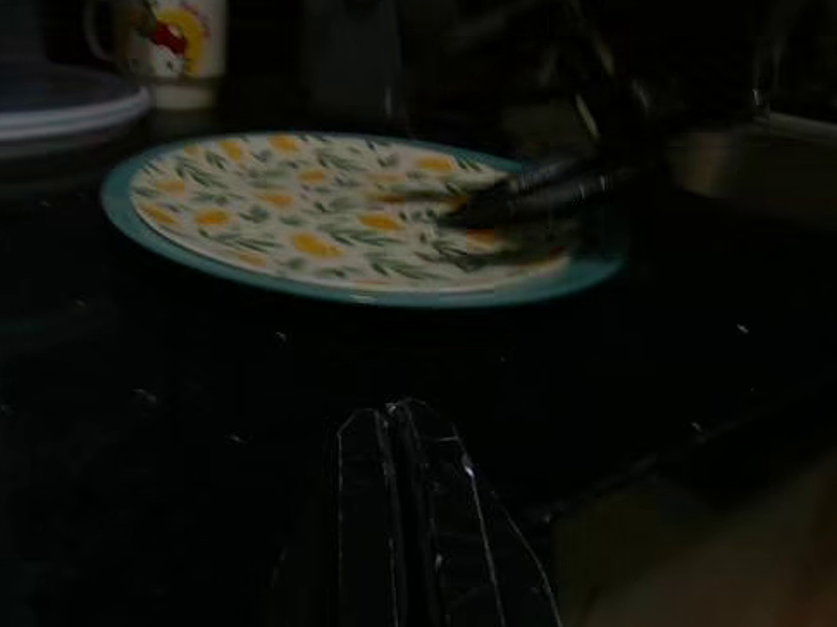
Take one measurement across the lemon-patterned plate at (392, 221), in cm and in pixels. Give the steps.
True size ≈ 20.5 cm
Edges: (103, 195), (617, 242)
Apparent size = √((617 − 103)² + (242 − 195)²) = 516 px
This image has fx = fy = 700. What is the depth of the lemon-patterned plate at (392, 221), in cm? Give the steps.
Distance from the camera = focal length × true size ÷ apparent size = 700 × 20.5 ÷ 516 = 27.8 cm
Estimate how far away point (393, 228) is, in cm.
29.5
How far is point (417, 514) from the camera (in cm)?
7.7
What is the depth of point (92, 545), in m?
0.142
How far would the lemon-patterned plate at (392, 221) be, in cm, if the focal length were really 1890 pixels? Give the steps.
Distance from the camera = focal length × true size ÷ apparent size = 1890 × 20.5 ÷ 516 = 75.1 cm
